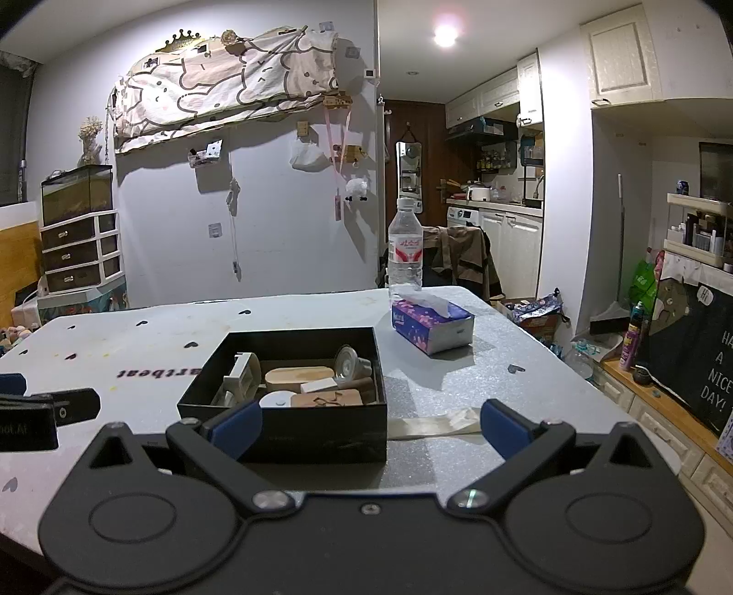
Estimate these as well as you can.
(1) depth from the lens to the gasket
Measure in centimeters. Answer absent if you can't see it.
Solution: absent
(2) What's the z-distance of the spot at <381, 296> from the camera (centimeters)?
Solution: Roughly 77 cm from the viewpoint.
